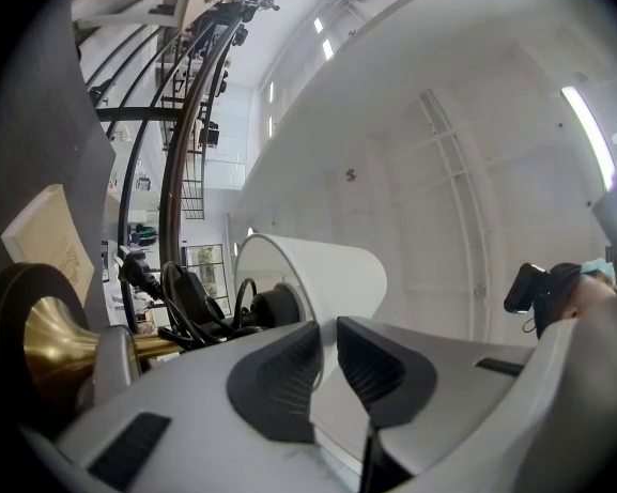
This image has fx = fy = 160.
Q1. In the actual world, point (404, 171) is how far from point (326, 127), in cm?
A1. 137.1 cm.

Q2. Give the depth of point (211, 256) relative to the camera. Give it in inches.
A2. 229.6 in.

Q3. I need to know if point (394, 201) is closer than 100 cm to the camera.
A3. No.

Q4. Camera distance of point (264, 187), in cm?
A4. 381.4 cm.

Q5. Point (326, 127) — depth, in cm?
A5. 215.2 cm.

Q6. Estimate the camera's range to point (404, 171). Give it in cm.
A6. 193.2 cm.

